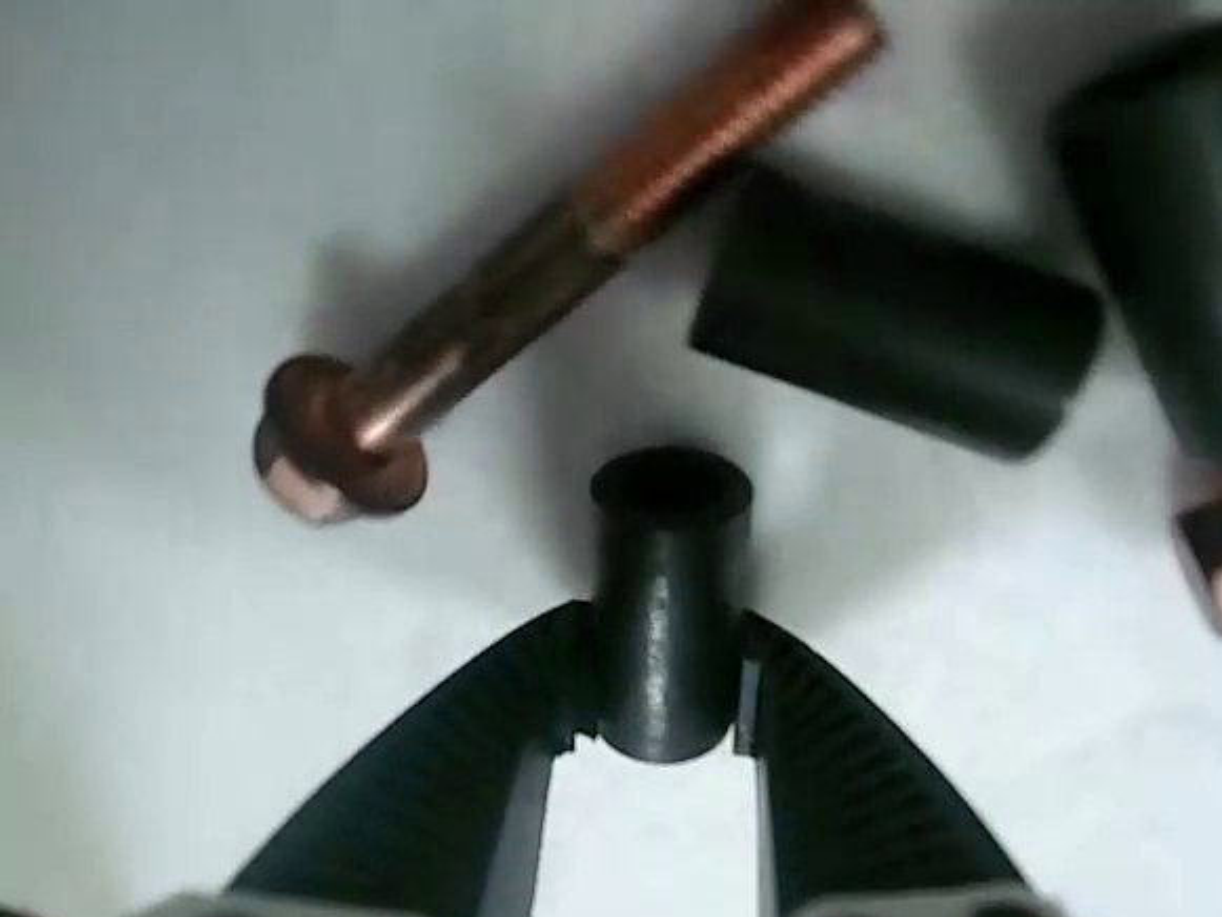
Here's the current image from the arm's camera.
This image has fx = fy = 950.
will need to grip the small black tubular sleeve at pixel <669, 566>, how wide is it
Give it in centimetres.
The small black tubular sleeve at pixel <669, 566>: about 1.7 centimetres.
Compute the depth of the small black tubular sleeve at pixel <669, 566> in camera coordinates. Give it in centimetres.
It's about 10.3 centimetres away.
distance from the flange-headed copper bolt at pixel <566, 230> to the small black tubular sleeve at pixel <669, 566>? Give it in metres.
That's roughly 0.037 metres.
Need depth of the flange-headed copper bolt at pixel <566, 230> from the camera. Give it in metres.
Depth: 0.089 metres.
